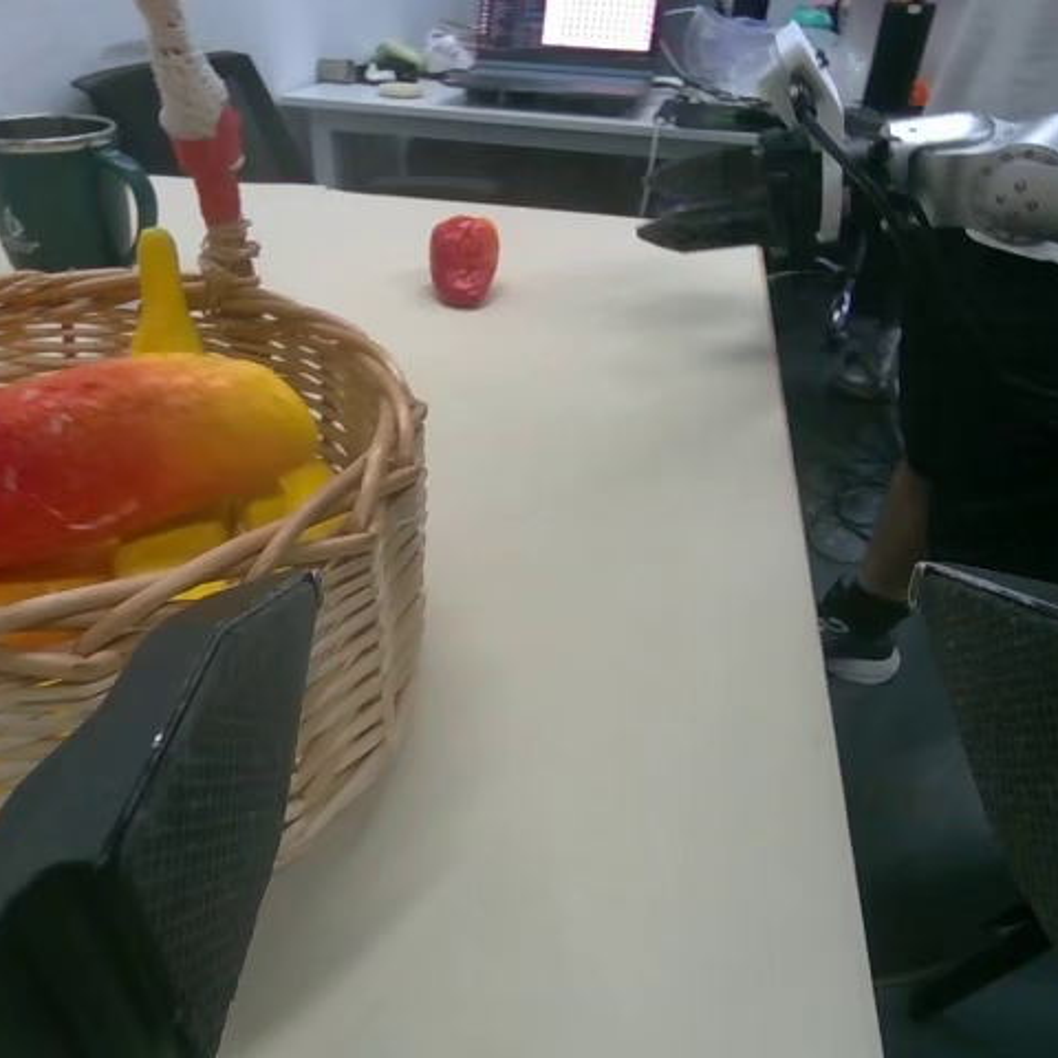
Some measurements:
Can I get the width of the red fruit at column 463, row 241? -> Maybe 4.3 cm.
